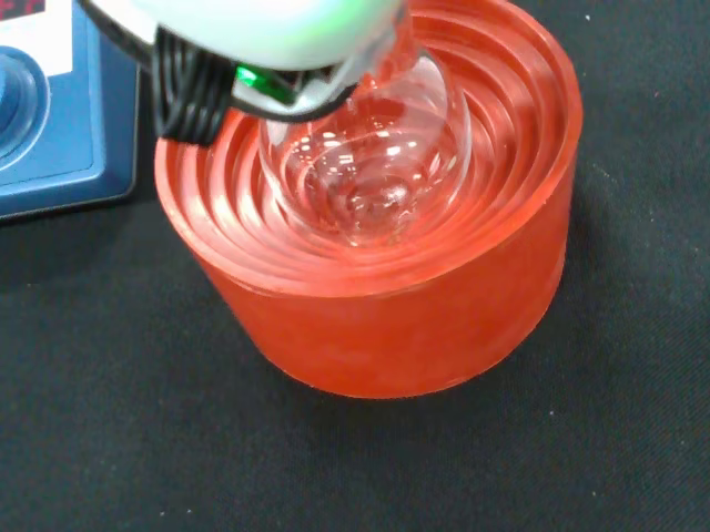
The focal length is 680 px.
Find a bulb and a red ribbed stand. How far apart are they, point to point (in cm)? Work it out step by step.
Bulb: at (373, 172), depth ≈ 15.2 cm
Red ribbed stand: at (415, 316), depth ≈ 13.3 cm
Offset in the image plane ≈ 3.2 cm
Depth offset = 15.2 - 13.3 = 1.9 cm
Distance = sqrt(offset in the image plane^2 + depth offset^2) = sqrt(3.2^2 + 1.9^2) = 3.7 cm
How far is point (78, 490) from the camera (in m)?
0.165
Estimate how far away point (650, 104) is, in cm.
19.8
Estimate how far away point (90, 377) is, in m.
0.182
